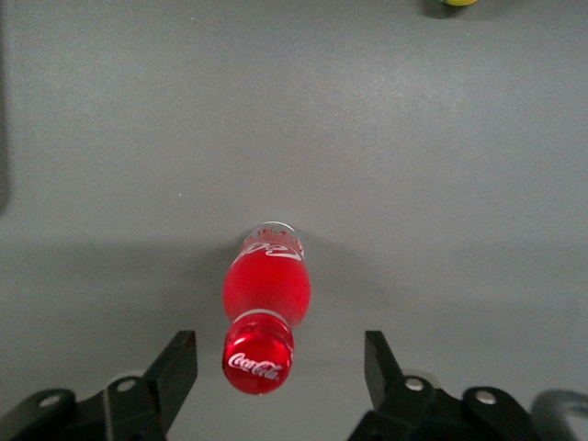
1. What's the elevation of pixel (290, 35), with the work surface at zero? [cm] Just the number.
0.0
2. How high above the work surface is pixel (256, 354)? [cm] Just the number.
18.0
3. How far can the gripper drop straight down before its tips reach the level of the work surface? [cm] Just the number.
16.2
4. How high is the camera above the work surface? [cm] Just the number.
30.9
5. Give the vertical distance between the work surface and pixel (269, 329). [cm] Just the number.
17.5
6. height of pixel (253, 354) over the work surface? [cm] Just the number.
18.0
